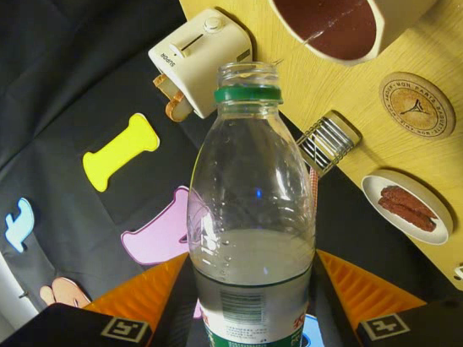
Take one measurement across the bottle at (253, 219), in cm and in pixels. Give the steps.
Physical span ≈ 5.4 cm
Opposite edges: (187, 219), (313, 219)
Span in the image = 313 − 187 = 126 px
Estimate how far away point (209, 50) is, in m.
0.413
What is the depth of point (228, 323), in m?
0.103
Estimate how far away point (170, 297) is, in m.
0.093
